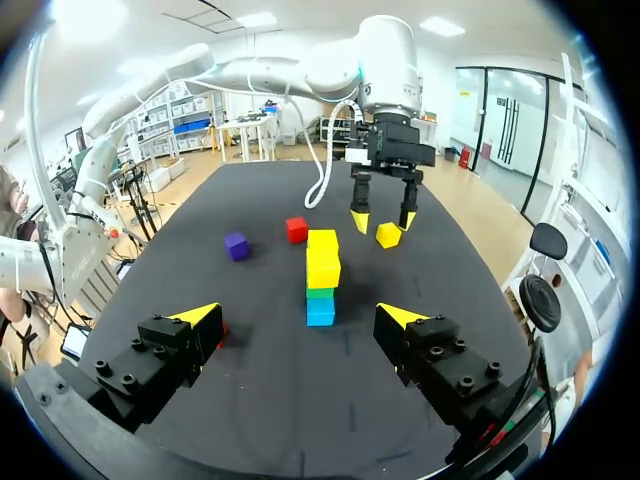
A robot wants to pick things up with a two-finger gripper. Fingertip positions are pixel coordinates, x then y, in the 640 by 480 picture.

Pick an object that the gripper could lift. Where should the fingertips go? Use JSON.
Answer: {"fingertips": [[222, 256], [251, 244]]}

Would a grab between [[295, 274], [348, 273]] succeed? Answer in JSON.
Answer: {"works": true}

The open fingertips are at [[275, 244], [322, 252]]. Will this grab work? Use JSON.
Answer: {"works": false, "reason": "finger_hits_object"}

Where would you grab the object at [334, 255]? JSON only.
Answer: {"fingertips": [[297, 268], [345, 268]]}

